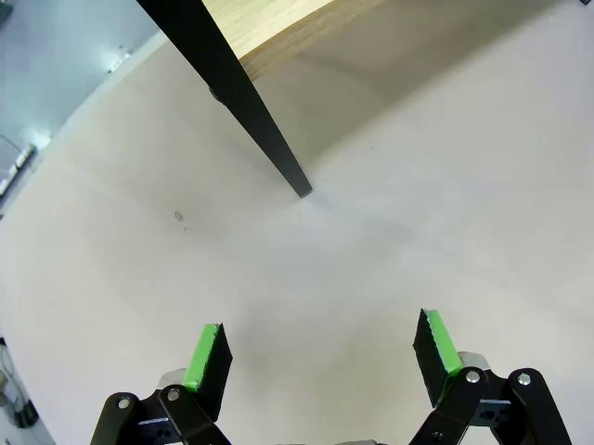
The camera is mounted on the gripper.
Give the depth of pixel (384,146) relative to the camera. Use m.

~0.239 m

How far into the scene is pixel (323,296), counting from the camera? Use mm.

~234 mm

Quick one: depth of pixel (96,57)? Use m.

~1.279 m

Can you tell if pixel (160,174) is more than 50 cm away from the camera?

no

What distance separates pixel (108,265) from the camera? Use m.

~0.263 m

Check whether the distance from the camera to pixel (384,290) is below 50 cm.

yes

